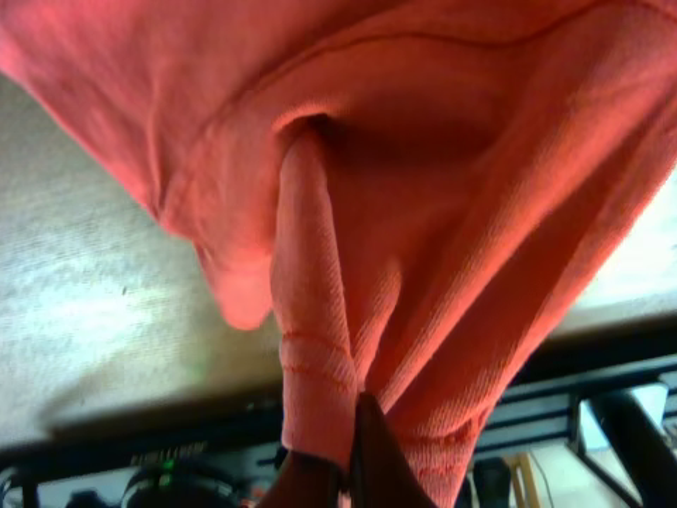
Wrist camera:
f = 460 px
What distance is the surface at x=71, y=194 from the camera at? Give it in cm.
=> 19.4cm.
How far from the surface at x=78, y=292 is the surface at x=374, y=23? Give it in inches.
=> 7.1in.
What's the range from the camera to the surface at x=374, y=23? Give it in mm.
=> 154mm.
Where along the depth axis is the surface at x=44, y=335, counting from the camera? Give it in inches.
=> 9.3in.
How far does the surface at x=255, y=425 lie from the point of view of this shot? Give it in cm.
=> 25.4cm.
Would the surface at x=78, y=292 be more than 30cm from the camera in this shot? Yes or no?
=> No.
